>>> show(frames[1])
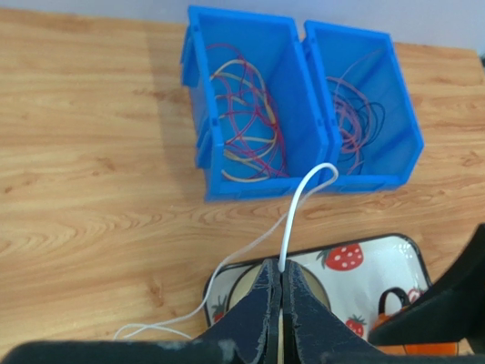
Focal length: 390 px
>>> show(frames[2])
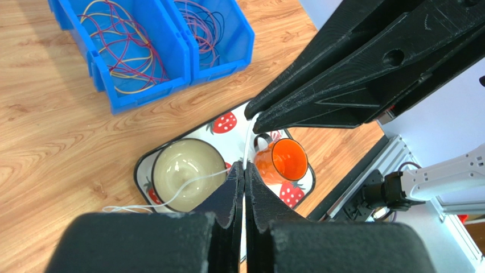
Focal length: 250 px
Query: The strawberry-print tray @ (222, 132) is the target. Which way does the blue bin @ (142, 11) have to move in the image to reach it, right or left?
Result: right
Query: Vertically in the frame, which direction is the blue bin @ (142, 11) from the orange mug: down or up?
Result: up
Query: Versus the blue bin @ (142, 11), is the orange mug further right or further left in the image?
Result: right
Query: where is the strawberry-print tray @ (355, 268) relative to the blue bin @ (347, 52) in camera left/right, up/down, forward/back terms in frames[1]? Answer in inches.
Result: 0.2 right, then 13.6 down, then 1.9 back
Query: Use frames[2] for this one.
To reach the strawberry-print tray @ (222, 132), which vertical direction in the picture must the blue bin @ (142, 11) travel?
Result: down
